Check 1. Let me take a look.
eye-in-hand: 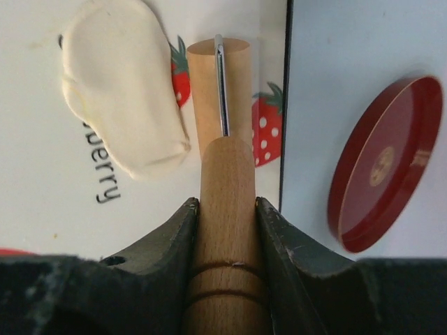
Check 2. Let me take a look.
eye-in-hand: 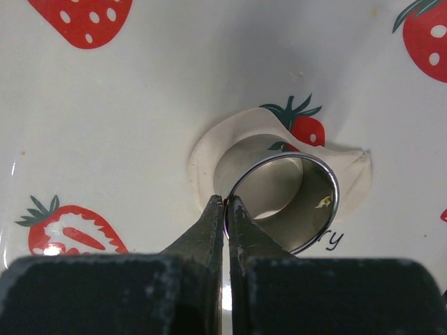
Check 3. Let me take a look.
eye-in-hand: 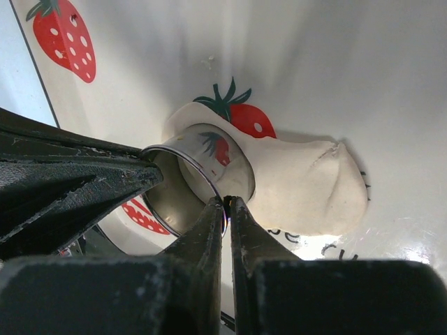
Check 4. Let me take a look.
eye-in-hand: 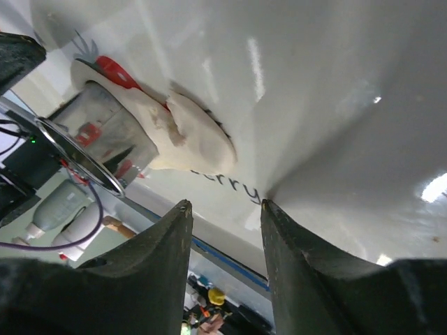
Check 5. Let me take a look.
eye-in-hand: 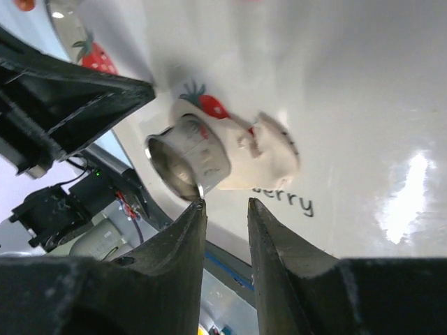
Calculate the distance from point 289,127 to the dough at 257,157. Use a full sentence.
The 3D distance between point 289,127 and the dough at 257,157 comes to 33 mm.
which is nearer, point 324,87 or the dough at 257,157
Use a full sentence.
When point 324,87 and the dough at 257,157 are compared by distance to the camera, the closer is point 324,87.
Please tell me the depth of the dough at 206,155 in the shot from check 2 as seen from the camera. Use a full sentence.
The range from the camera to the dough at 206,155 in the shot from check 2 is 167 mm.
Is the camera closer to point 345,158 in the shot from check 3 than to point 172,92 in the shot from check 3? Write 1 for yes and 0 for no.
1
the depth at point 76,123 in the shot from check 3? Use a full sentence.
The estimated depth of point 76,123 in the shot from check 3 from the camera is 239 mm.
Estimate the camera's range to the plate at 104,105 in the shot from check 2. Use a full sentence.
The distance between the lens and the plate at 104,105 in the shot from check 2 is 149 mm.
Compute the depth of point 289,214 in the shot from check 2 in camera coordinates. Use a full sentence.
The distance from the camera to point 289,214 in the shot from check 2 is 180 mm.
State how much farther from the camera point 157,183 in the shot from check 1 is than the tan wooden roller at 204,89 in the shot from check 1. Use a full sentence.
The depth gap between the tan wooden roller at 204,89 in the shot from check 1 and the farther point 157,183 in the shot from check 1 is 41 mm.
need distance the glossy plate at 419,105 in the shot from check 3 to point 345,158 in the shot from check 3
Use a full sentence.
Measured in 3D, the distance from the glossy plate at 419,105 in the shot from check 3 to point 345,158 in the shot from check 3 is 33 mm.
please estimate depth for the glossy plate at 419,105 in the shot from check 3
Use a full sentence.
As far as I can tell, the glossy plate at 419,105 in the shot from check 3 is 101 mm from the camera.
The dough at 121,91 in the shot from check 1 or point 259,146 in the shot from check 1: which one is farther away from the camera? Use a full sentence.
From the camera's viewpoint, the farther of the dough at 121,91 in the shot from check 1 and point 259,146 in the shot from check 1 is point 259,146 in the shot from check 1.
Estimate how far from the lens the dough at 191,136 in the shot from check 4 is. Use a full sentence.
From the lens, the dough at 191,136 in the shot from check 4 is about 131 mm away.
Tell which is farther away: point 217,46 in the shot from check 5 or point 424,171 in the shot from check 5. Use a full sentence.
Between point 217,46 in the shot from check 5 and point 424,171 in the shot from check 5, the object deeper in the scene is point 217,46 in the shot from check 5.
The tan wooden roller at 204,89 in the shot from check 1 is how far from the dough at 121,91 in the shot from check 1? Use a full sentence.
The vector from the dough at 121,91 in the shot from check 1 to the tan wooden roller at 204,89 in the shot from check 1 has a length of 51 mm.
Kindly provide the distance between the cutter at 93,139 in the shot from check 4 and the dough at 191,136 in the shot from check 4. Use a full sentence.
Measured in 3D, the distance from the cutter at 93,139 in the shot from check 4 to the dough at 191,136 in the shot from check 4 is 51 mm.
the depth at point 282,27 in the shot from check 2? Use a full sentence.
The camera's distance to point 282,27 in the shot from check 2 comes out to 151 mm.
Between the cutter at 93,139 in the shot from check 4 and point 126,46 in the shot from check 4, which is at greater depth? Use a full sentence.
Measured from the camera, the farther of the cutter at 93,139 in the shot from check 4 and point 126,46 in the shot from check 4 is the cutter at 93,139 in the shot from check 4.
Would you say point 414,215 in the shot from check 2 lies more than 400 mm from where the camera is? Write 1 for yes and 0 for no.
0
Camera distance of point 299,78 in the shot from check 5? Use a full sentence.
The depth of point 299,78 in the shot from check 5 is 137 mm.
